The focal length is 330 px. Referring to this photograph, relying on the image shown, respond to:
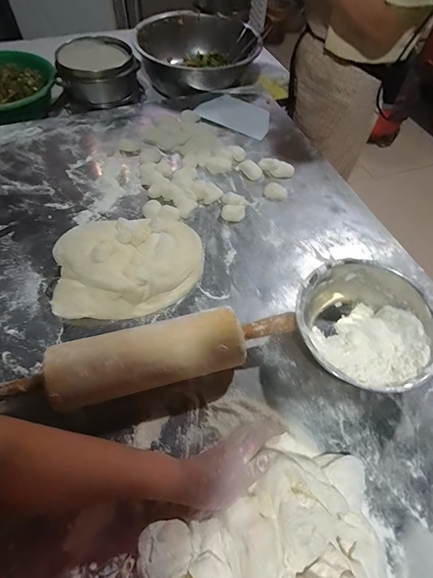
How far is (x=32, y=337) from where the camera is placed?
1.486ft

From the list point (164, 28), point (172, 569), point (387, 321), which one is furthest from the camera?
point (164, 28)

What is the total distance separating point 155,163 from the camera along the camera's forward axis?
637 millimetres

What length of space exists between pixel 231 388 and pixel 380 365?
0.203m

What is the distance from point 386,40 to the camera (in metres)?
0.638

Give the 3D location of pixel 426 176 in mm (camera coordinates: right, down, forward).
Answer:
(1033, -553, 1597)

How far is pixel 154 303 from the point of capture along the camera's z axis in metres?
0.496

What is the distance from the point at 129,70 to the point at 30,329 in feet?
1.826

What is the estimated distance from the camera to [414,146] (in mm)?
1617

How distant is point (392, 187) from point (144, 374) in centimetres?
170.5

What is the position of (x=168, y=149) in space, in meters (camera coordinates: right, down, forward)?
(-0.099, -0.287, 0.669)

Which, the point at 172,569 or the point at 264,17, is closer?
the point at 172,569

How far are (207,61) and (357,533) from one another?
909 millimetres

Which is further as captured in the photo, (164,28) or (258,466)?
(164,28)

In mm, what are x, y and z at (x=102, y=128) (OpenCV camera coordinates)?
(-235, -332, 674)

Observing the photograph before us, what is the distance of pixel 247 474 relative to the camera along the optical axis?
0.341m

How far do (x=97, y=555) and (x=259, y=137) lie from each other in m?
0.749

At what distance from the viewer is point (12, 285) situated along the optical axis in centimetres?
48.6

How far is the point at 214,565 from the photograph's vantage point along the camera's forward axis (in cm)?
29.7

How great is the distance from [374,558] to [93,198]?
63.8 cm

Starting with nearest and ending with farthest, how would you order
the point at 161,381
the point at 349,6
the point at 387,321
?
the point at 161,381
the point at 387,321
the point at 349,6

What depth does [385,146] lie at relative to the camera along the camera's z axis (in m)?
1.663

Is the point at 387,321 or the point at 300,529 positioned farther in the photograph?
the point at 387,321
